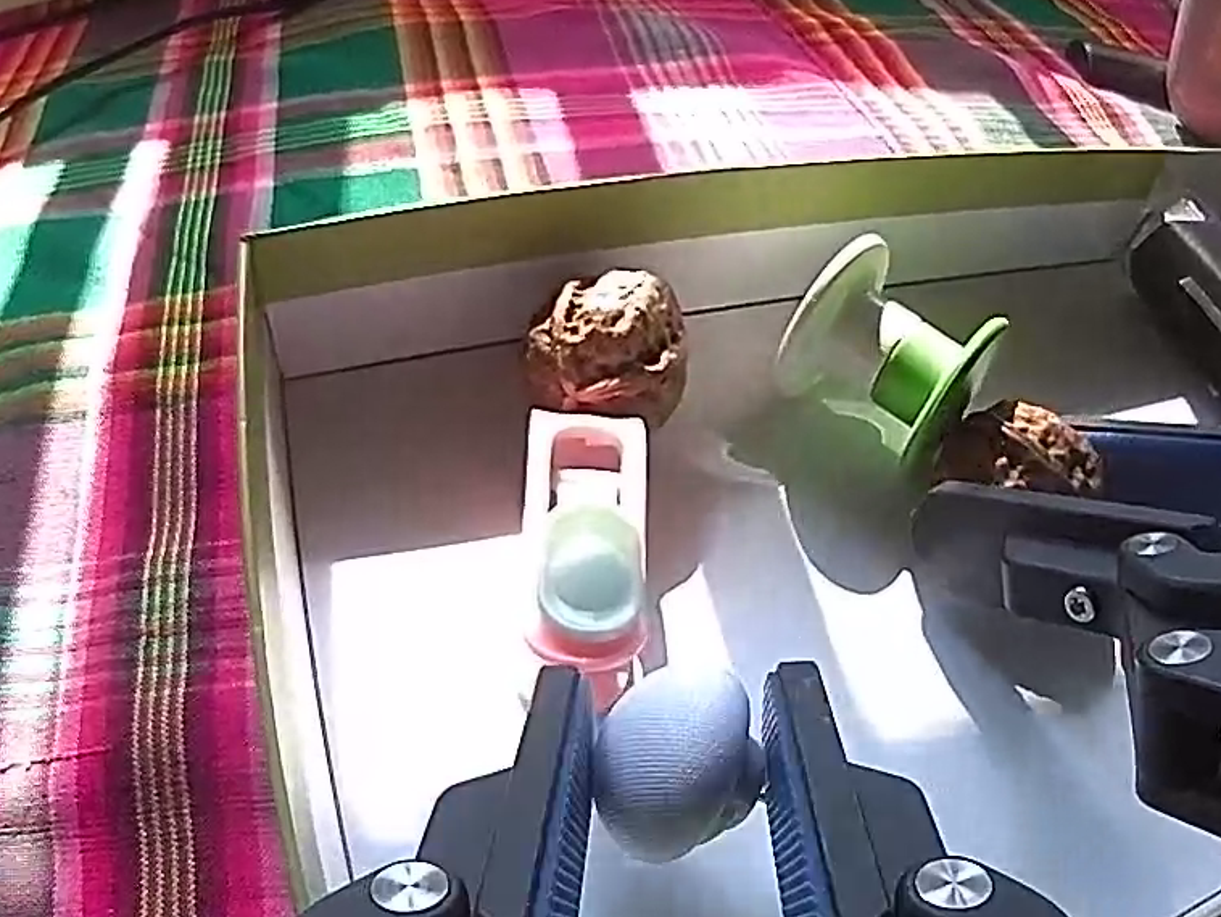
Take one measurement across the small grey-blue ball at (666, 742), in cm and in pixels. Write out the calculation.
True span: about 2.1 cm
Opposite edges: (634, 683), (718, 836)
Apparent span = sqrt((718 - 634)^2 + (836 - 683)^2) = 175 px
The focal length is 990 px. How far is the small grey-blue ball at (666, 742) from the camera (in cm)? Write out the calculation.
Distance from the camera = focal length * true span / apparent span = 990 * 2.1 / 175 = 11.9 cm
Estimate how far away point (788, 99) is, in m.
0.276
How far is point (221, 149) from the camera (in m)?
0.235
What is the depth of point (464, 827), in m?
0.090
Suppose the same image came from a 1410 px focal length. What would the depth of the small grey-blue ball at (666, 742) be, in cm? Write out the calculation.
Distance from the camera = focal length * true span / apparent span = 1410 * 2.1 / 175 = 16.9 cm
